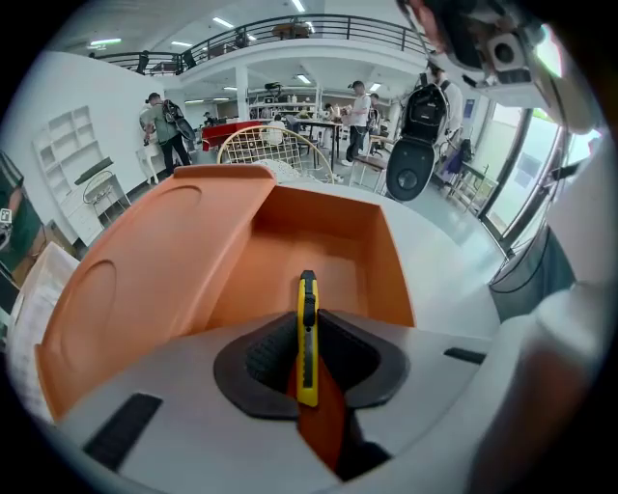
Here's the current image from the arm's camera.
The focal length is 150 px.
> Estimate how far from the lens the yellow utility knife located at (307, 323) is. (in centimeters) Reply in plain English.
The camera is separated from the yellow utility knife located at (307, 323) by 9.9 centimeters.
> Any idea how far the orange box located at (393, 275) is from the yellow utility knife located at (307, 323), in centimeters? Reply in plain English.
The direct distance between the orange box located at (393, 275) and the yellow utility knife located at (307, 323) works out to 7.1 centimeters.
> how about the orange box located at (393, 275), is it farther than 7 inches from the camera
nope
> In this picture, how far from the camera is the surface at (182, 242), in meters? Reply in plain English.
The surface at (182, 242) lies at roughly 0.074 meters from the camera.
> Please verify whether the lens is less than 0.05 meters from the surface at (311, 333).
nope
